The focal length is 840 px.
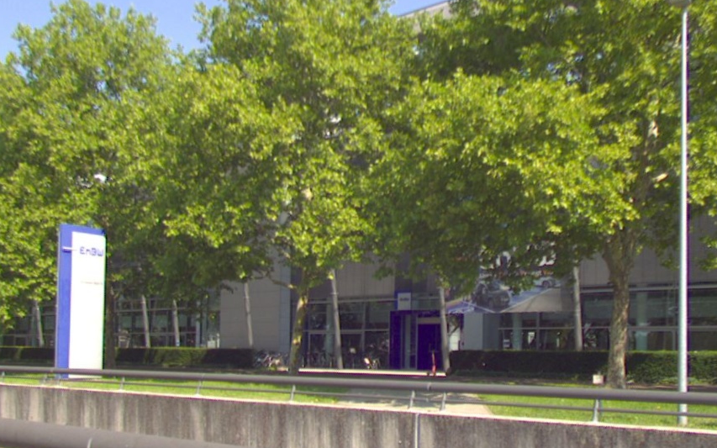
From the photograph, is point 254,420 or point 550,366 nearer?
point 254,420

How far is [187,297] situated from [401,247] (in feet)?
39.7

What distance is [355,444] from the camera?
1221cm

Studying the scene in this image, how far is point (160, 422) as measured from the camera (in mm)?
15200

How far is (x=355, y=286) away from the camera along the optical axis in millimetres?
57924

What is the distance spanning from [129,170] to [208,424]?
20973 mm

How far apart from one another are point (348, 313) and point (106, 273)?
30.1m

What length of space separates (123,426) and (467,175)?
1086cm

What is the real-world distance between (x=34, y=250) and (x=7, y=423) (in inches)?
724

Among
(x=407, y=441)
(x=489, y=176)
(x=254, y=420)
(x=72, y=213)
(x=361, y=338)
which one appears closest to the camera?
(x=407, y=441)

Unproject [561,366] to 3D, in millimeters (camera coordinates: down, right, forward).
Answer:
(5688, 8356, 34418)

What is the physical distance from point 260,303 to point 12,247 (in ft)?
88.2

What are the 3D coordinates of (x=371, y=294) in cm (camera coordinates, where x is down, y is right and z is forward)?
(465, 88, 5675)

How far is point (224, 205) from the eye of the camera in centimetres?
2866

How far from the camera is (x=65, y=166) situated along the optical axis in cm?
3564

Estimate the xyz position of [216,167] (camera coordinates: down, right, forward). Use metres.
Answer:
(-1.97, -5.27, 31.14)

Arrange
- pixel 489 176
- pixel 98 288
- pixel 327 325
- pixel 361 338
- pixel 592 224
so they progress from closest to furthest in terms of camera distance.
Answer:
pixel 489 176 < pixel 592 224 < pixel 98 288 < pixel 361 338 < pixel 327 325

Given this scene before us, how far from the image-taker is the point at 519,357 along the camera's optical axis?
35.9 m

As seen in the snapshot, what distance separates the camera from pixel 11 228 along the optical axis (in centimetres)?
3620

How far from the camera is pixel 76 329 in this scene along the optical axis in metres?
32.5

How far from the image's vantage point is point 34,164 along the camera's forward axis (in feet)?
131

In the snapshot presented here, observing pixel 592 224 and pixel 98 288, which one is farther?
pixel 98 288

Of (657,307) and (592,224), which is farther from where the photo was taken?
(657,307)
